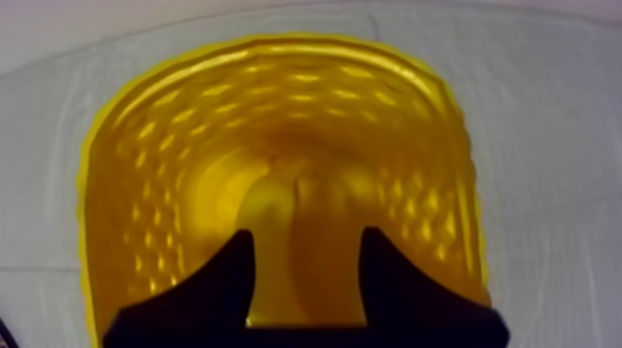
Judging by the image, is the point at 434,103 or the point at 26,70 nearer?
the point at 434,103

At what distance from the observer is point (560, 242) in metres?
0.242

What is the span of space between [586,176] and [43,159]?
47.5 centimetres

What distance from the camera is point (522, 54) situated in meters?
0.272

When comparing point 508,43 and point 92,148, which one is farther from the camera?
point 508,43

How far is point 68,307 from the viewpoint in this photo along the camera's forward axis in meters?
0.225

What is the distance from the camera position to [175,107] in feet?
0.580

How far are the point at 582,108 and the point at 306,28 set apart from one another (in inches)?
10.20

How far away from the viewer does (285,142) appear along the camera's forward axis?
9.06 inches

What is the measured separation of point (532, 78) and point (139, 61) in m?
0.338

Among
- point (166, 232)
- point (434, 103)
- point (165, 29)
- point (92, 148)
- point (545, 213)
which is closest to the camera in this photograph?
point (92, 148)

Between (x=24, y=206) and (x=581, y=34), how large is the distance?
563 mm

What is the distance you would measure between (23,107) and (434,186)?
36.0cm

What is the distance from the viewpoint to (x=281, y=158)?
23.8 cm

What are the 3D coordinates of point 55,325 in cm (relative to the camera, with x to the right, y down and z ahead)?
(-22.2, 12.6, 22.2)

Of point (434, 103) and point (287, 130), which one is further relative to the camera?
point (287, 130)

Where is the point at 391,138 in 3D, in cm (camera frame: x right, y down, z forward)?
(4.0, -2.1, 20.3)

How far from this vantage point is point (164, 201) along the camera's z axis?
0.201 metres

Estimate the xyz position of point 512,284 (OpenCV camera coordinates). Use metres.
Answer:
(0.144, 0.083, 0.236)

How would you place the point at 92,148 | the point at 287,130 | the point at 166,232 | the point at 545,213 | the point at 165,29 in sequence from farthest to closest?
the point at 165,29, the point at 545,213, the point at 287,130, the point at 166,232, the point at 92,148

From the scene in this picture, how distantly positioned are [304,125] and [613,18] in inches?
14.94

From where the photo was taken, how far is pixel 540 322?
0.753 ft

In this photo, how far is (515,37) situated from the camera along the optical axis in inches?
10.82
